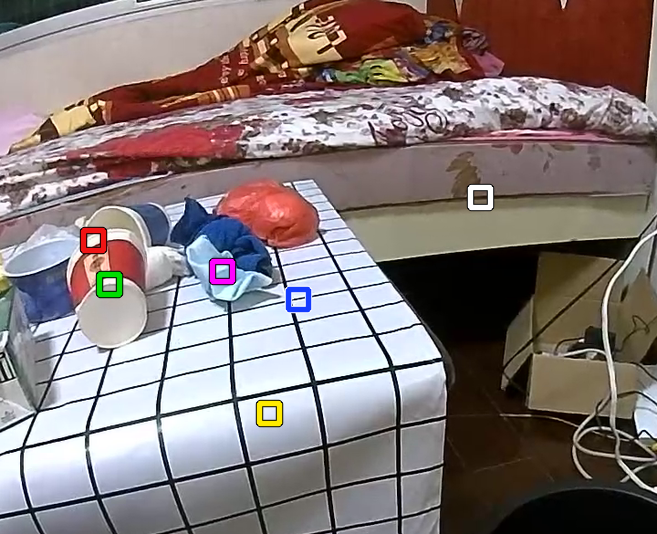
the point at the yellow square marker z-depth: 12.0 inches
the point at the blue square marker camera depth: 16.5 inches
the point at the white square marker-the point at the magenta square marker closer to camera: the point at the magenta square marker
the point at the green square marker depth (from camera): 14.5 inches
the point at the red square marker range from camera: 15.7 inches
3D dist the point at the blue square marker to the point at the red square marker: 6.5 inches
